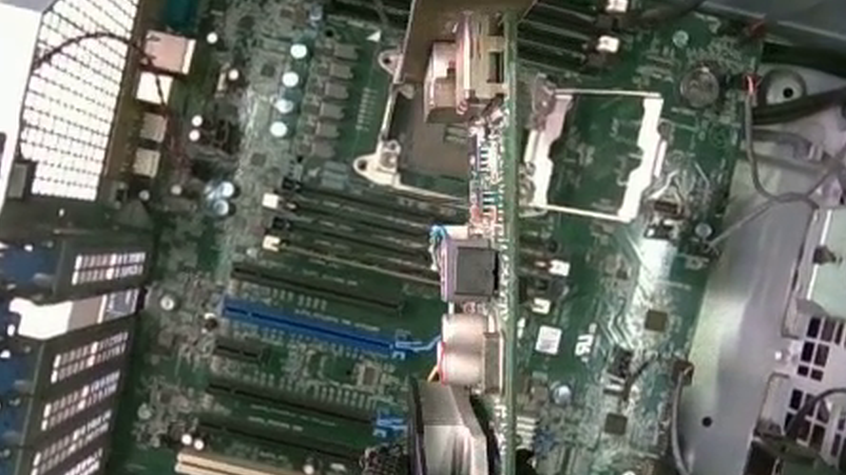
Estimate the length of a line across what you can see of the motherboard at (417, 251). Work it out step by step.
Actual size: about 30.0 cm
Edges: (131, 205), (699, 298)
Apparent size = sqrt((699 - 131)^2 + (298 - 205)^2) = 576 px
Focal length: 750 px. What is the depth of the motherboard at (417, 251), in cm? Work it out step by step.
Depth = focal length * actual size / apparent size = 750 * 30.0 / 576 = 39.1 cm
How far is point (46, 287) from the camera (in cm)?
28.0
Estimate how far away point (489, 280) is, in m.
0.139
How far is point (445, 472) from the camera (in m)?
0.126
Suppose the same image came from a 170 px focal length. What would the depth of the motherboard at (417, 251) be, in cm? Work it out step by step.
Depth = focal length * actual size / apparent size = 170 * 30.0 / 576 = 8.9 cm
